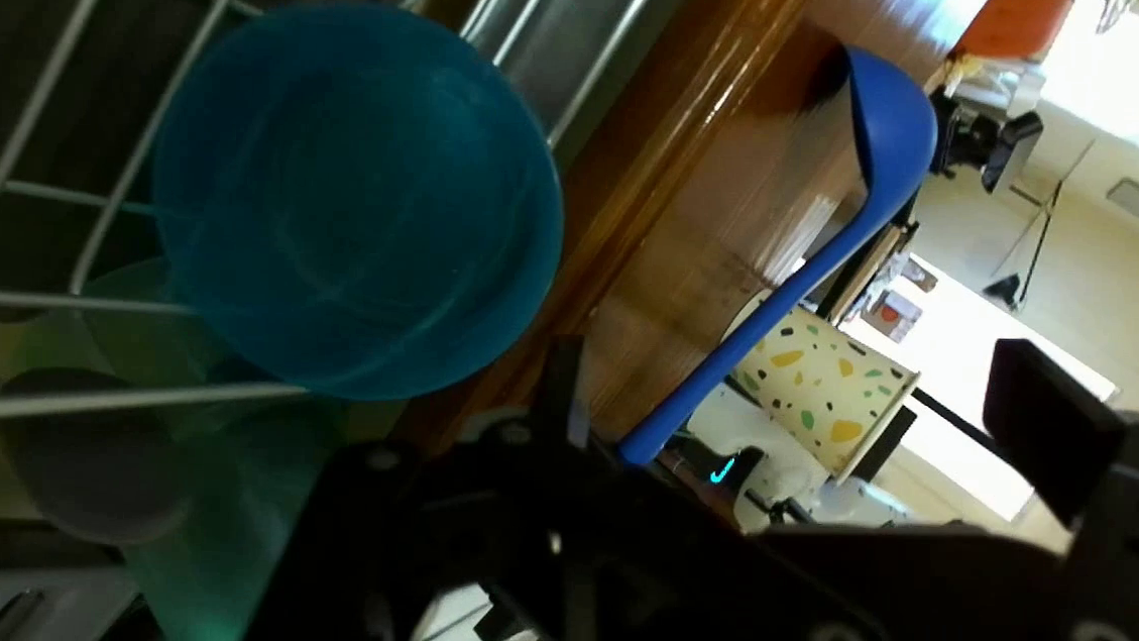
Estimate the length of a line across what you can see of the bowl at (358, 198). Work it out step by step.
Physical span ≈ 12.2 cm
Opposite edges: (201, 60), (512, 343)
Span in the image = √((512 - 201)² + (343 - 60)²) = 420 px
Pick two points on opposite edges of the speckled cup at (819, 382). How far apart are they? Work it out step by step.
Physical span ≈ 6.9 cm
Opposite edges: (786, 428), (853, 339)
Span in the image = √((853 - 786)² + (428 - 339)²) = 111 px
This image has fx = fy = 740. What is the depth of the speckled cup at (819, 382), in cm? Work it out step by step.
Depth = focal length · physical span / span in the image = 740 · 6.9 / 111 = 46.0 cm
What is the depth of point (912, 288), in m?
4.054
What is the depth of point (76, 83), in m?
0.208
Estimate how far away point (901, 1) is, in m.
0.370
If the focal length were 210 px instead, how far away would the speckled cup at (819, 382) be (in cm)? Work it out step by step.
Depth = focal length · physical span / span in the image = 210 · 6.9 / 111 = 13.1 cm
